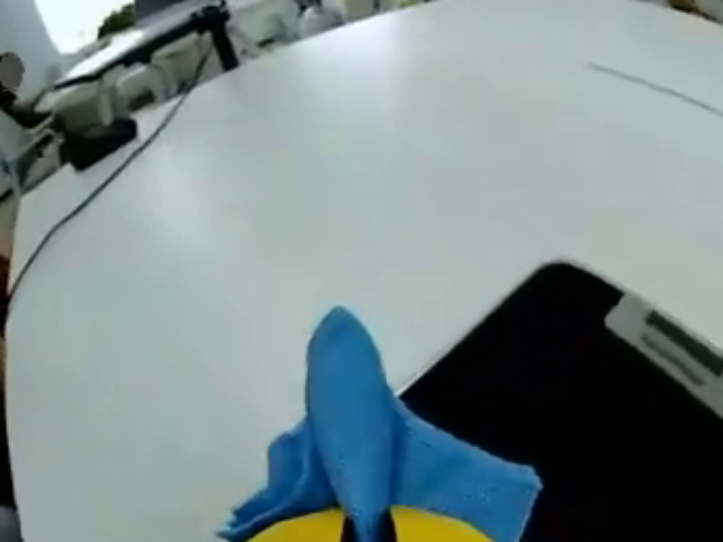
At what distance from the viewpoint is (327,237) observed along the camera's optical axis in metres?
0.24

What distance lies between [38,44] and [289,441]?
487.1 cm

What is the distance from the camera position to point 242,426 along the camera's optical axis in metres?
0.16

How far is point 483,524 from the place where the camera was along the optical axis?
10.0cm

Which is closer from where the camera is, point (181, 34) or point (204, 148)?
point (204, 148)

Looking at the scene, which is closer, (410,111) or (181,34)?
(410,111)

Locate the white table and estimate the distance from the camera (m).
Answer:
(341,181), 0.279 m

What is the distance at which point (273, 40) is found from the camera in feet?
14.55

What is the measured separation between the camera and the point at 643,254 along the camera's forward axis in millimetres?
184

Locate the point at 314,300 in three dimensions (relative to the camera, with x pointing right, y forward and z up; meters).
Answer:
(-0.022, 0.204, -0.014)

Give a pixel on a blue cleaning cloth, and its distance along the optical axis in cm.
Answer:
(372, 451), 11.1 cm

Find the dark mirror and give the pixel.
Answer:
(694, 513)

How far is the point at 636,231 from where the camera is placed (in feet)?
0.65

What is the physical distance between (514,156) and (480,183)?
40 millimetres

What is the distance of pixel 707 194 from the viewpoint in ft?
0.69

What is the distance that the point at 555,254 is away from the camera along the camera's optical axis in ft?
0.64

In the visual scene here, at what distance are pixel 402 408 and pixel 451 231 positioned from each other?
11.8 centimetres

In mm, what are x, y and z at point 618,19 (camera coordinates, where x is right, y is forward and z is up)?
(435, 566, 440)

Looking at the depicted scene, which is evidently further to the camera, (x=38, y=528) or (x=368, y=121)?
(x=368, y=121)

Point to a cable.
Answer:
(111,179)

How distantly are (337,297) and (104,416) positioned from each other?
0.419 ft
